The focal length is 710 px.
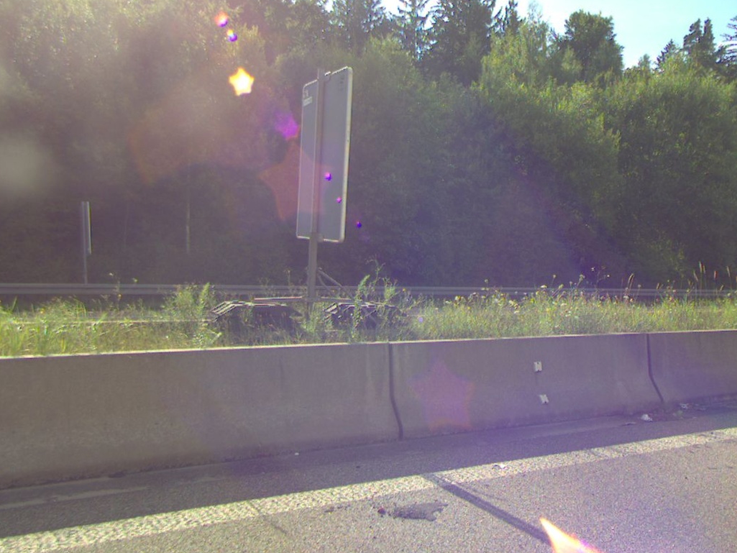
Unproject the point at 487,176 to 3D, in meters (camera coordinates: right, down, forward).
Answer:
(5.69, -4.62, 33.66)

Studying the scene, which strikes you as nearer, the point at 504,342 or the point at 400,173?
the point at 504,342

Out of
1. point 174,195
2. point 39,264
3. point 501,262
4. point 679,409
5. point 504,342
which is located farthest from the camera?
point 501,262

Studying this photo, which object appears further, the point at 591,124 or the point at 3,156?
the point at 591,124

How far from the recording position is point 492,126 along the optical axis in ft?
113

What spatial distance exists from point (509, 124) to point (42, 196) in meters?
21.5

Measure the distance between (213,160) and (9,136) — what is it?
682cm

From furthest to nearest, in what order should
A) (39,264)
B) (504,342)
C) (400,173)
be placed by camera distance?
(400,173) > (39,264) > (504,342)

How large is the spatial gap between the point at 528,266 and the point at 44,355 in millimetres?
32072

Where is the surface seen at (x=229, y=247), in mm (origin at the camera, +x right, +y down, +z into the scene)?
(-5843, -1176, 29975)

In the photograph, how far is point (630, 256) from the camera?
41.1m

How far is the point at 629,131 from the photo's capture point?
40082 millimetres

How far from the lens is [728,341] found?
29.6 feet

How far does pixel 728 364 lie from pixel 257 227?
2177 centimetres

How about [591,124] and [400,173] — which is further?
[591,124]

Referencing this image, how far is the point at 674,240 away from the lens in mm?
41189

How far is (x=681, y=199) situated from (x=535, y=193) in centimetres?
1005

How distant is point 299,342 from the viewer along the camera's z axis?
20.3 feet

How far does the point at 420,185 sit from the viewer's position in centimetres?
3123

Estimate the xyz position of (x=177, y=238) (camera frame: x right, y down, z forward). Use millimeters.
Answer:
(-7696, -1488, 28807)

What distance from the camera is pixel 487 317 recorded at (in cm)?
747

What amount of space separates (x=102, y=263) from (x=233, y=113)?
7.16 metres

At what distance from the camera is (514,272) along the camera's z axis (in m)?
35.2
